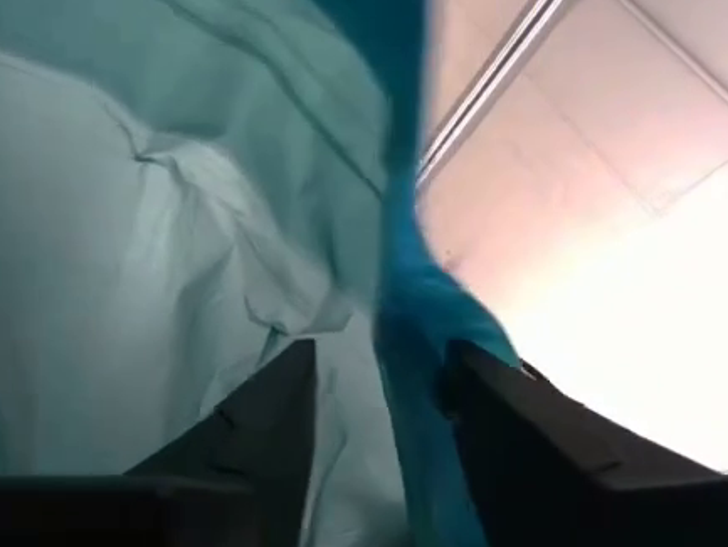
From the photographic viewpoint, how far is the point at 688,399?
2128mm

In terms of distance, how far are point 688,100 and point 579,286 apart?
814 millimetres

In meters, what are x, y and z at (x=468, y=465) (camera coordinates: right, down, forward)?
(0.018, 0.033, 0.095)

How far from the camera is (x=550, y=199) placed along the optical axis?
2.274 meters

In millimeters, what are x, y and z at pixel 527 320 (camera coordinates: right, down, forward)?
(750, 217, 2552)

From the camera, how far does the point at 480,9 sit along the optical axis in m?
2.120

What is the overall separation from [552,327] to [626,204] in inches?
25.70

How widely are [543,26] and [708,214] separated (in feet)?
2.906

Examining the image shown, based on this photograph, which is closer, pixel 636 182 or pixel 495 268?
pixel 636 182

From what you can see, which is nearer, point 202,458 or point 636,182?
point 202,458

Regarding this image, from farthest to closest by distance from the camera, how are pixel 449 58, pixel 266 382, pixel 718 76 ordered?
pixel 449 58 → pixel 718 76 → pixel 266 382

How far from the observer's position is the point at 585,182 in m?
2.147

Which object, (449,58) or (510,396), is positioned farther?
(449,58)

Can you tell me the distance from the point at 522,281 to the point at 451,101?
2.854ft

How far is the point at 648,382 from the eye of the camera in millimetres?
2226

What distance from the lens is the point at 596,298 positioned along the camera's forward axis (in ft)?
7.458

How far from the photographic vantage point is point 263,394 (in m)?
0.078

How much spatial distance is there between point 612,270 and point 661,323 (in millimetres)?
265

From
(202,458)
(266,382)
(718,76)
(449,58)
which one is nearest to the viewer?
(202,458)

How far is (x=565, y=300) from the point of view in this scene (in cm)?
237.8

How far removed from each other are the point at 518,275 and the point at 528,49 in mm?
956

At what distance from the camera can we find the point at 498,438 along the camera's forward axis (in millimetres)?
82

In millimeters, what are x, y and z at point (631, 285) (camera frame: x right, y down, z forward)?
(1034, 45, 2153)
